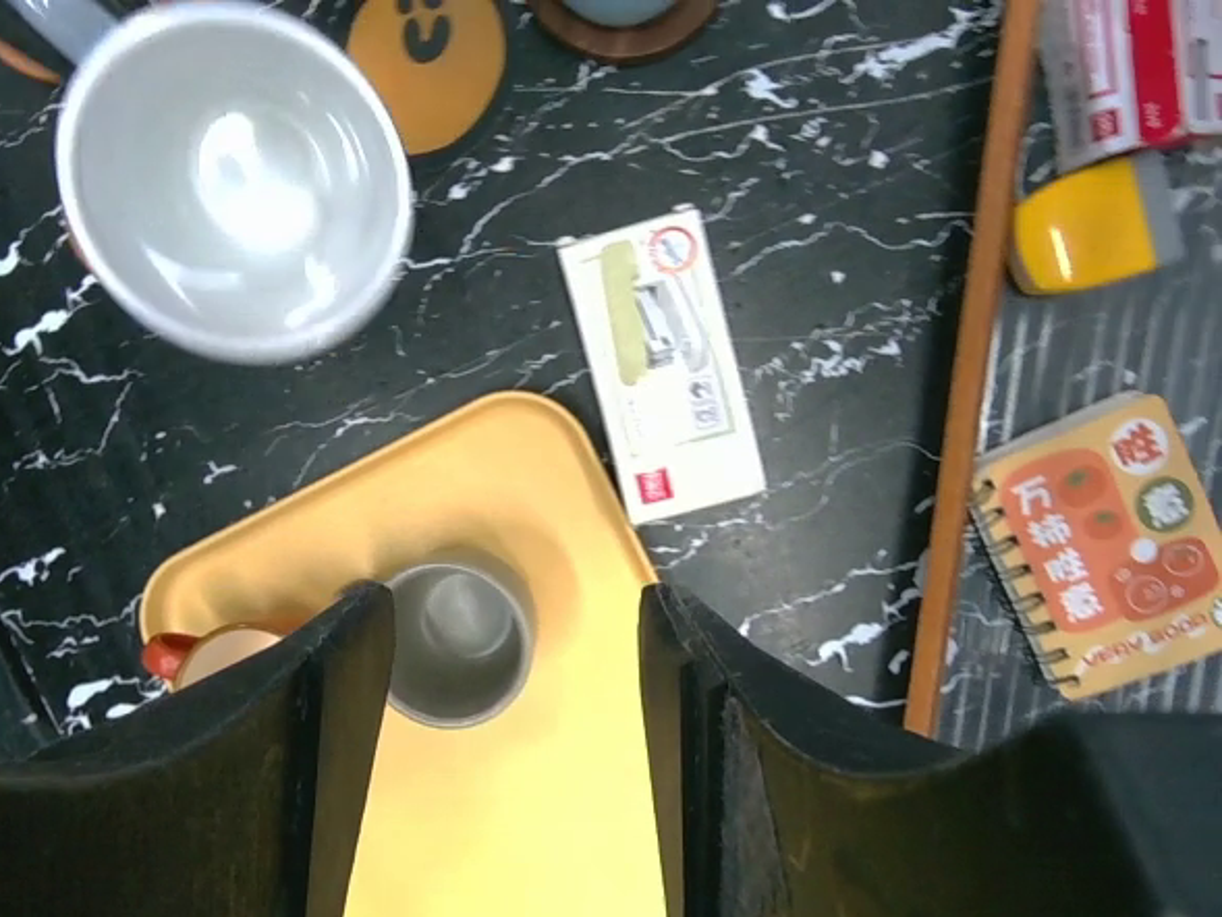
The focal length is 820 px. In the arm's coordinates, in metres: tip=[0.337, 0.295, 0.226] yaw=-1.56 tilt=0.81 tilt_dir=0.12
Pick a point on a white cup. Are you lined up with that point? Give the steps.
White cup: pixel (233, 171)
Where the gripper would land if lowered straight down: (580, 509)
Gap right in the picture: about -0.064 m
Gap up in the picture: about 0.086 m
Picture right, in the arm's axes = (cos(yaw), sin(yaw)) = (cos(-1.56), sin(-1.56)) = (0.011, -1.000)
Picture up, in the arm's axes = (-sin(yaw), cos(yaw)) = (1.000, 0.011)
Move = gap right * picture right + gap up * picture up = -0.064 * (0.011, -1.000) + 0.086 * (1.000, 0.011) = (0.085, 0.065) m
Target = tip + move = (0.337, 0.295) + (0.085, 0.065) = (0.422, 0.360) m
Length of the move = sqrt(0.085^2 + 0.065^2) = 0.107 m
Lined up (within 0.02 m)? 0.107 >= 0.02, so no
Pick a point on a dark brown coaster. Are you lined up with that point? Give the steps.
Dark brown coaster: pixel (644, 42)
Where the gripper would land if lowered straight down: (580, 509)
Gap right in the picture: about 0.024 m
Gap up in the picture: about 0.189 m
Picture right, in the arm's axes = (cos(yaw), sin(yaw)) = (cos(-1.56), sin(-1.56)) = (0.011, -1.000)
Picture up, in the arm's axes = (-sin(yaw), cos(yaw)) = (1.000, 0.011)
Move = gap right * picture right + gap up * picture up = 0.024 * (0.011, -1.000) + 0.189 * (1.000, 0.011) = (0.189, -0.022) m
Target = tip + move = (0.337, 0.295) + (0.189, -0.022) = (0.526, 0.273) m
Length of the move = sqrt(0.189^2 + (-0.022)^2) = 0.190 m
Lined up (within 0.02 m)? 0.190 >= 0.02, so no
